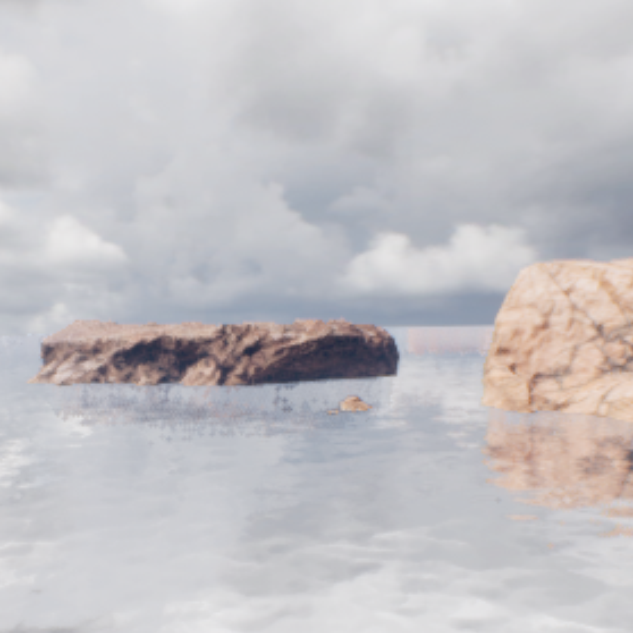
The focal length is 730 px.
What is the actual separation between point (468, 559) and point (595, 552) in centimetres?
1176

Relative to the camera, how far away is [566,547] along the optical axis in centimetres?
6900

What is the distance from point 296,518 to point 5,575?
1217 inches

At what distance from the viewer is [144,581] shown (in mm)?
56197

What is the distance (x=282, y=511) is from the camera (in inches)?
3044

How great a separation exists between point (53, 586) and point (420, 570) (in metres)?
31.1

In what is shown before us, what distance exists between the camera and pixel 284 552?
6467 centimetres

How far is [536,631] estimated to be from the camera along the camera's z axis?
168ft

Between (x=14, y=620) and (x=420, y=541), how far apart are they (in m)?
38.5

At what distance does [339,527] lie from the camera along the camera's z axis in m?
72.6

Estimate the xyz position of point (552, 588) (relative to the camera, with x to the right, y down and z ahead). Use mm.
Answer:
(18355, 21625, 59112)

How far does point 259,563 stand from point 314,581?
19.4ft

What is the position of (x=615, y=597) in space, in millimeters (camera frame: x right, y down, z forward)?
(22524, 21680, 57961)

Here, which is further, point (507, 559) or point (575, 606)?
point (507, 559)

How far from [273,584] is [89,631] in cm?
1630

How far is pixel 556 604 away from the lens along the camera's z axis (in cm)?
5602

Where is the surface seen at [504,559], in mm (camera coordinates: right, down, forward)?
(16252, 21423, 65417)

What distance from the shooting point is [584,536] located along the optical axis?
72.6m

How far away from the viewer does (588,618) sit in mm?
53908
